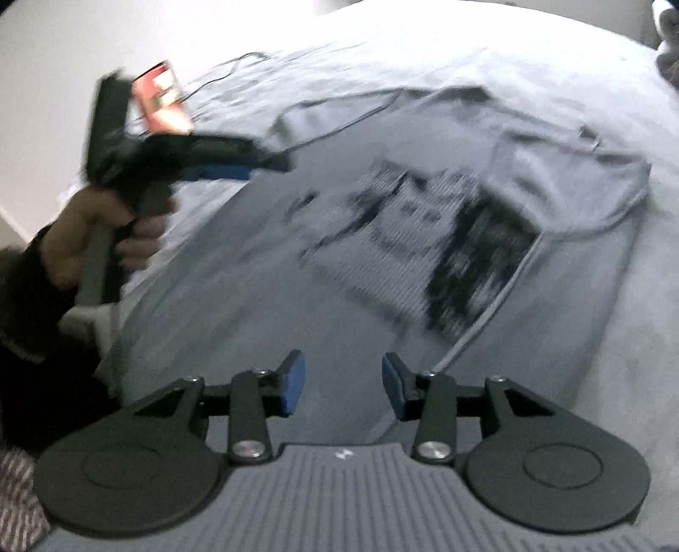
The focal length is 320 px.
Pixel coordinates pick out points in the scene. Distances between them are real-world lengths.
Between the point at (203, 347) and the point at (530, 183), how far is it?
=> It's about 321 mm.
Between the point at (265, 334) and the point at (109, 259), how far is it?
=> It's about 139 mm.
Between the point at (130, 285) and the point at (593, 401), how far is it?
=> It's about 448 mm.
